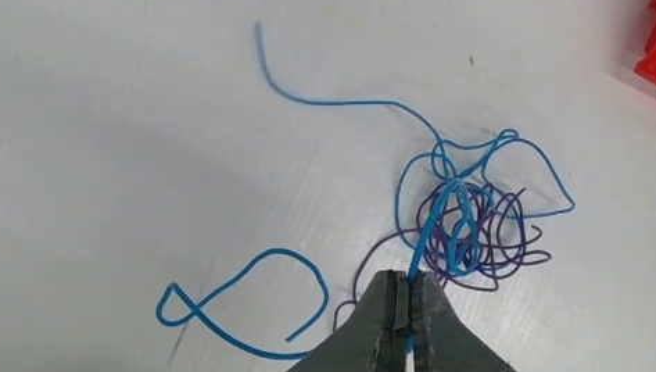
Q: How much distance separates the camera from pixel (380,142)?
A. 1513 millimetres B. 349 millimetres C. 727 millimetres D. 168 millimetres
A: B
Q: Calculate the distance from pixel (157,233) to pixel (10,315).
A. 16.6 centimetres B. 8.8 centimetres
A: B
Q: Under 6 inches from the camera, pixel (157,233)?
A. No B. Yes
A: A
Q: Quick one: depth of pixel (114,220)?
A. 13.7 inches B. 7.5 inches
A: A
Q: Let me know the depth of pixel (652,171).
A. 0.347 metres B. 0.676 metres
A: A
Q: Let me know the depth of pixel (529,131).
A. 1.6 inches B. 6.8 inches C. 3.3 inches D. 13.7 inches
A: D
